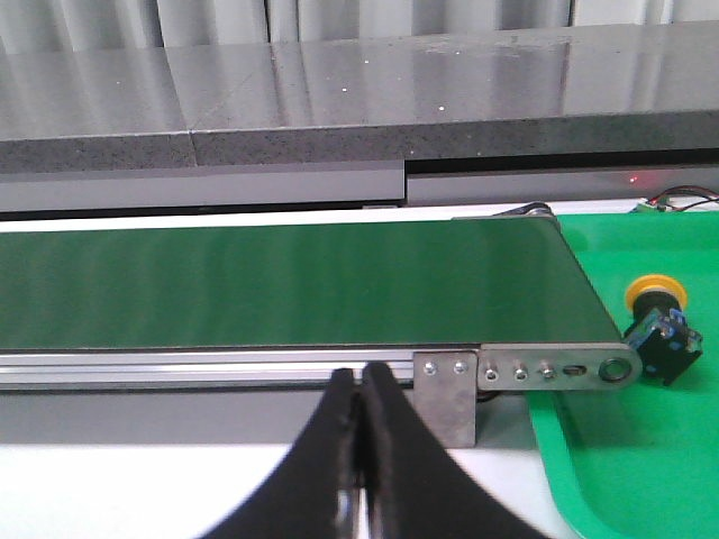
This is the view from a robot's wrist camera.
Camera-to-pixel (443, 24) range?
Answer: 44.5 inches
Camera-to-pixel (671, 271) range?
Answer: 18.1 inches
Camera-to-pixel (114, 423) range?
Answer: 13.8 inches
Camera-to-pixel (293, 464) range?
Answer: 3.1 inches
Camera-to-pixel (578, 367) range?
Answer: 11.4 inches
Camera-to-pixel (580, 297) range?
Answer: 12.6 inches
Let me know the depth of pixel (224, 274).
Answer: 14.6 inches
